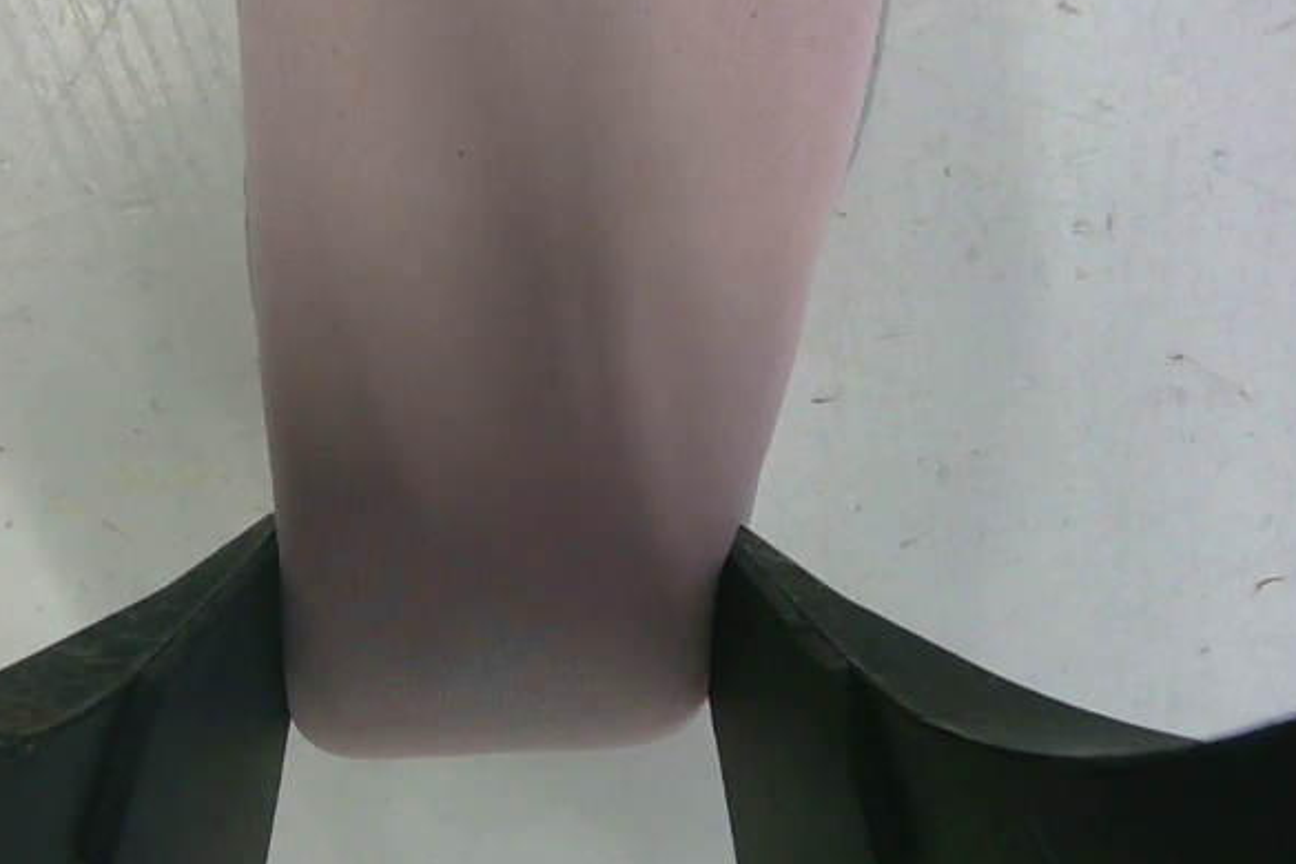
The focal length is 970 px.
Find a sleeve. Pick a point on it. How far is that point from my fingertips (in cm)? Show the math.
Where the fingertips would meet: at (500, 542), depth ≈ 14.9 cm
Sleeve: at (541, 227), depth ≈ 10.9 cm
Ahead = object depth - fingertip depth = 10.9 - 14.9 = -4.0 cm
Right of the fingertips ≈ 0.5 cm
Down from the fingertips ≈ -4.1 cm
Straight-line distance = √(ahead² + right² + down²) = √((-4.0)² + 0.5² + (-4.1)²) = 5.7 cm
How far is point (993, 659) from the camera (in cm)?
20.4
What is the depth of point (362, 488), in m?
0.118
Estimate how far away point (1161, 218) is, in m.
0.165
